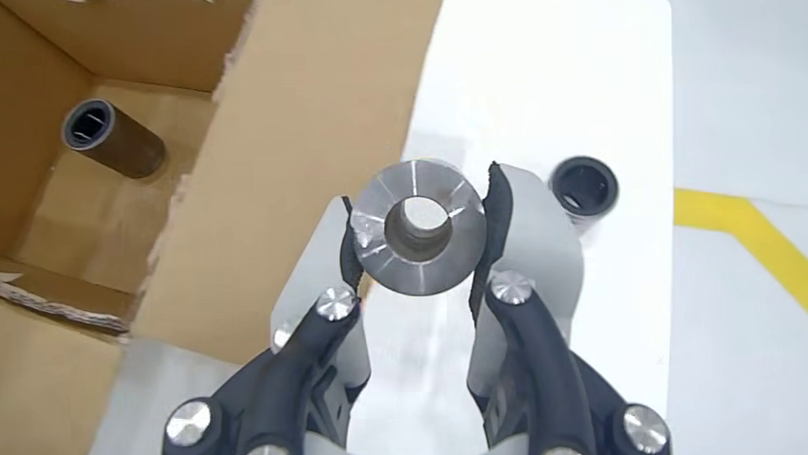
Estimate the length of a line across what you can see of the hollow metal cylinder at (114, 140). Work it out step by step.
True span ≈ 4.9 cm
Edge pixels: (103, 164), (127, 114)
Span in the image = sqrt((127 - 103)^2 + (164 - 114)^2) = 55 px
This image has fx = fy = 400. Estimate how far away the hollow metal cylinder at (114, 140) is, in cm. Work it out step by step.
Depth = focal length * true span / span in the image = 400 * 4.9 / 55 = 35.6 cm
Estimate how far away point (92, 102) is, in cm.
34.3
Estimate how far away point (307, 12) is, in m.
0.245
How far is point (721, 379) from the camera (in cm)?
82.1
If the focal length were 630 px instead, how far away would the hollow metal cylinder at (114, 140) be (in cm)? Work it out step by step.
Depth = focal length * true span / span in the image = 630 * 4.9 / 55 = 56.1 cm
